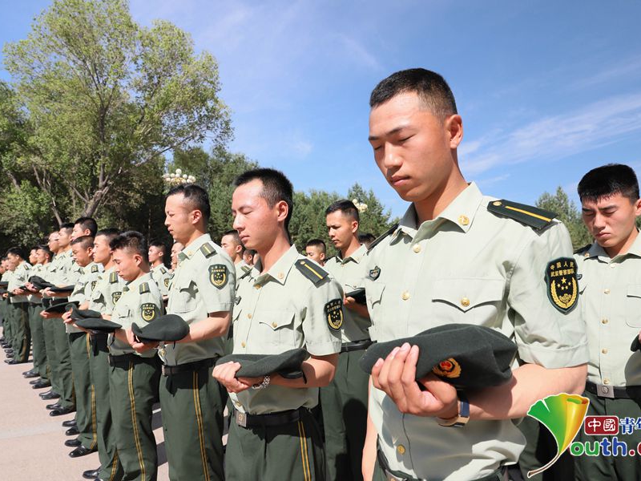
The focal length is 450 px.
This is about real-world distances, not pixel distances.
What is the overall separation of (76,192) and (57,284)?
2123 centimetres

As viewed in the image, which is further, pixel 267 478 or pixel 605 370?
pixel 605 370

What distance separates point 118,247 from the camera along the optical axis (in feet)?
14.3

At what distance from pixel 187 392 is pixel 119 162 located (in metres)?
23.8

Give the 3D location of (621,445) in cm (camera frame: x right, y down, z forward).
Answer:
(180, 122, 270)

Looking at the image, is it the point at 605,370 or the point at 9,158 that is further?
the point at 9,158

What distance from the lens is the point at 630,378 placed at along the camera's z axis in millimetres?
2724

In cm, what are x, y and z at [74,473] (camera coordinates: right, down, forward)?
(-248, 235, 454)

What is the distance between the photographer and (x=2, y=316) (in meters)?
12.1

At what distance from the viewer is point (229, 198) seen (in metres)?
30.9

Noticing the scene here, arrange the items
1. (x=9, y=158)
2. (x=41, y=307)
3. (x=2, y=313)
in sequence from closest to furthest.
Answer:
(x=41, y=307) → (x=2, y=313) → (x=9, y=158)

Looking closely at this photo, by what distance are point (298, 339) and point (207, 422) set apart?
1450 mm

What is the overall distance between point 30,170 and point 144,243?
100.0 feet

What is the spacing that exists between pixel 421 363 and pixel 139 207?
1372 inches

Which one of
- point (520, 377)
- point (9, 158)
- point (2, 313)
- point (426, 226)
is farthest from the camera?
point (9, 158)

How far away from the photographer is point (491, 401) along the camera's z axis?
1.17m

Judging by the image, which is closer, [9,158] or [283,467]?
[283,467]

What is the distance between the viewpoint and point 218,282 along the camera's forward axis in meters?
3.34

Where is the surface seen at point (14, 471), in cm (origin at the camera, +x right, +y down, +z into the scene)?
(-310, 233, 453)

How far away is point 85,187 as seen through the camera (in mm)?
26075

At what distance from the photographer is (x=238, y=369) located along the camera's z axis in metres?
2.04

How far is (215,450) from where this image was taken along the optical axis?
340cm

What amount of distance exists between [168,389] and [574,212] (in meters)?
56.0
